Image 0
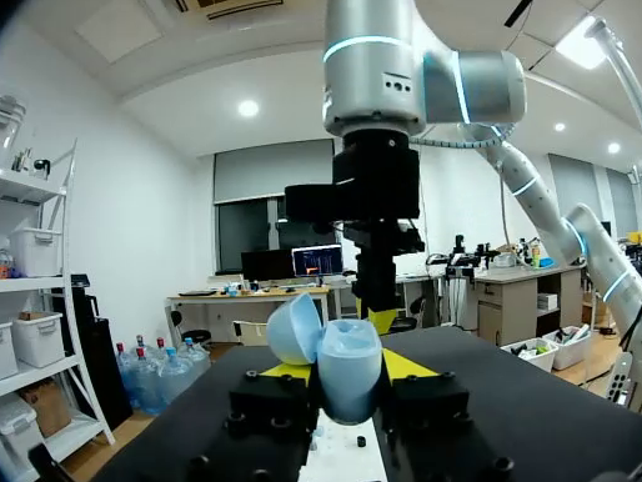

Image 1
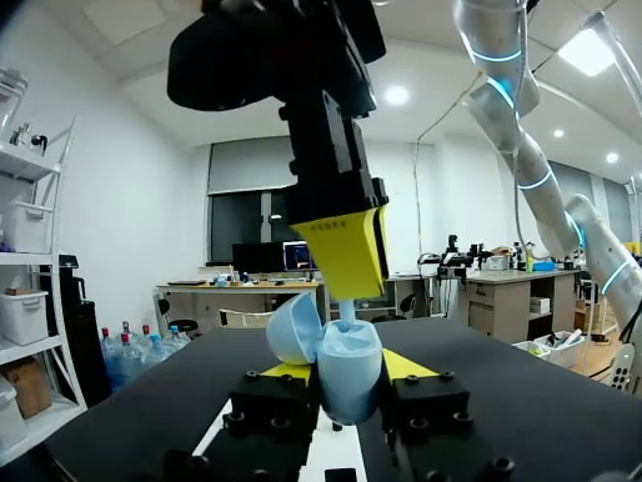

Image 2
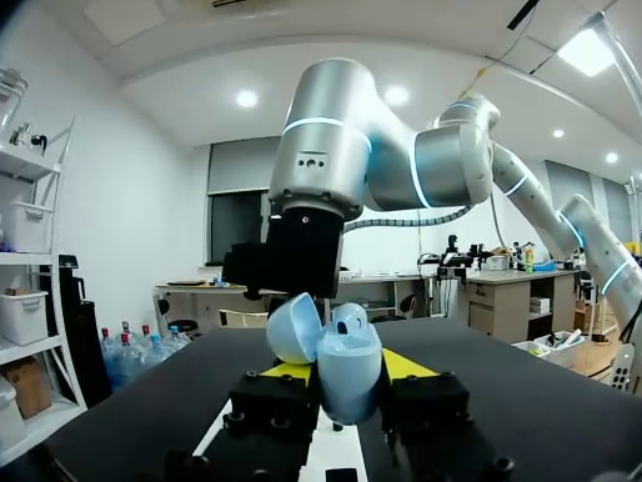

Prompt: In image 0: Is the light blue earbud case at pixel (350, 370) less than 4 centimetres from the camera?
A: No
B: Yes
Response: A

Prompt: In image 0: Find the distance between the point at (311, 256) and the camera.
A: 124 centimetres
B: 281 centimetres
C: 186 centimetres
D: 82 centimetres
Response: B

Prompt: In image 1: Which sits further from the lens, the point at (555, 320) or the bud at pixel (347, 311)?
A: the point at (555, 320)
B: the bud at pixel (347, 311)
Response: A

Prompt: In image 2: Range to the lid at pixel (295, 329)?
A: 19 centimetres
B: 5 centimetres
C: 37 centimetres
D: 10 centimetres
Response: D

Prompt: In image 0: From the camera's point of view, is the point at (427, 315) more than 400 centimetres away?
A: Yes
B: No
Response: B

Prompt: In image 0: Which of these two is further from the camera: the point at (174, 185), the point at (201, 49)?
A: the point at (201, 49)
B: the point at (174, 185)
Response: B

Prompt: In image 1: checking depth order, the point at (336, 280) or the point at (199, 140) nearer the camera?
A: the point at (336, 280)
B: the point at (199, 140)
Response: A

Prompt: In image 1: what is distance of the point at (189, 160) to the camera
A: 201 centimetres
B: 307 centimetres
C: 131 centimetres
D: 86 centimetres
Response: B

